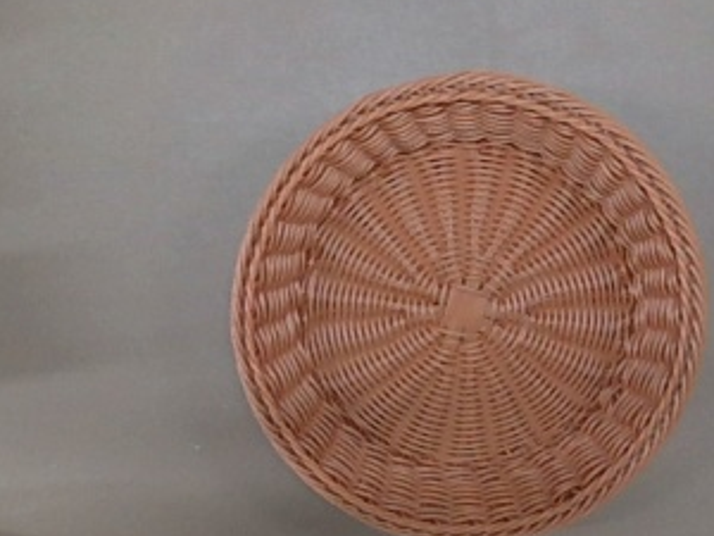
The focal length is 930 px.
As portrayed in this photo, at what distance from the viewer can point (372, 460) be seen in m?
0.611

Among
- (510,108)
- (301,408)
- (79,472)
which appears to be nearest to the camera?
(510,108)

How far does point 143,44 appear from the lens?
2.063 feet

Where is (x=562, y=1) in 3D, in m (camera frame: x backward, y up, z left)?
(-0.604, 0.170, -0.133)

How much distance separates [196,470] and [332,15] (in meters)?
0.321

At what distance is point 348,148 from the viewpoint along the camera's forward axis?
1.903 ft

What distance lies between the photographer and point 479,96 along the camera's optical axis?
1.825 ft

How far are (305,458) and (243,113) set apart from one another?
0.755 ft

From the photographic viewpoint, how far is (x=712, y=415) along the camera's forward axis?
61.5 cm

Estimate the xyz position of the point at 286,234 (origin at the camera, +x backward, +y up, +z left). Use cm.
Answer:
(-58.9, 2.0, 4.3)

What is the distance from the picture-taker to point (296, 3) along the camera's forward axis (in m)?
0.619

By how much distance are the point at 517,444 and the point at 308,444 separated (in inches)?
5.58

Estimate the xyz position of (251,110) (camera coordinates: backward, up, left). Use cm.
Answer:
(-62.6, 10.2, 6.9)

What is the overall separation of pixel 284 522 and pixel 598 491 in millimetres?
222

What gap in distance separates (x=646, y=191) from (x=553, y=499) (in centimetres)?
20.3

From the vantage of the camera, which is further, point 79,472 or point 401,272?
point 79,472

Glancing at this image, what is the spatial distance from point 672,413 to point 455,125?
0.737 ft

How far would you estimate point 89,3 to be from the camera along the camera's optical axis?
2.067ft

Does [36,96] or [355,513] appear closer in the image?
[355,513]

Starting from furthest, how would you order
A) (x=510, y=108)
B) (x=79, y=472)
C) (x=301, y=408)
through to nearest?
1. (x=79, y=472)
2. (x=301, y=408)
3. (x=510, y=108)

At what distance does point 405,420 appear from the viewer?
61.9cm

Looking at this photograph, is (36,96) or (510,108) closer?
(510,108)

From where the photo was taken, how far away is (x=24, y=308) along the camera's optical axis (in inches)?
25.54
